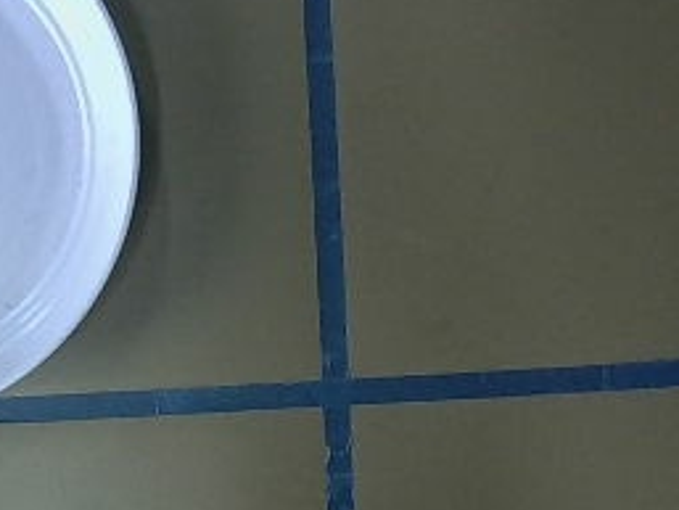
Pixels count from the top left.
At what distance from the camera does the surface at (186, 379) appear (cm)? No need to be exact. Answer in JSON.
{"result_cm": 45}
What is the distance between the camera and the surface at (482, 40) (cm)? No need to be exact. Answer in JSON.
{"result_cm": 46}
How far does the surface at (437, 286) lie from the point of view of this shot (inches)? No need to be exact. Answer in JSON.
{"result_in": 18}
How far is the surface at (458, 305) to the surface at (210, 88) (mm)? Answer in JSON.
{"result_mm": 120}
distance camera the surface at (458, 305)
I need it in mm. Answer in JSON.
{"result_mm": 456}
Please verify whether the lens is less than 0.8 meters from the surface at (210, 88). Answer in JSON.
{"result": true}
